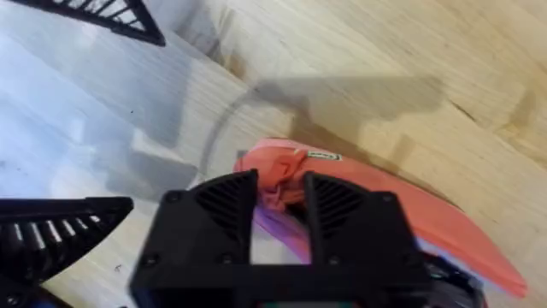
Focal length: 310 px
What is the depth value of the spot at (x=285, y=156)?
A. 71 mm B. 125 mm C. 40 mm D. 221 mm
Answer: D
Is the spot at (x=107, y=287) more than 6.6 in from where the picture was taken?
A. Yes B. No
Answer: A
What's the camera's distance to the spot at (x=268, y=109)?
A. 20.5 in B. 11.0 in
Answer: B
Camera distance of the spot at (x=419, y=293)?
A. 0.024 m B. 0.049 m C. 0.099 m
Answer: C
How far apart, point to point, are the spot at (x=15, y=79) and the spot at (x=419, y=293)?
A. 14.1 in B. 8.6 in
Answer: A
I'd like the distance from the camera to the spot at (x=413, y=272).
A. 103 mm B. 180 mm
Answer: A
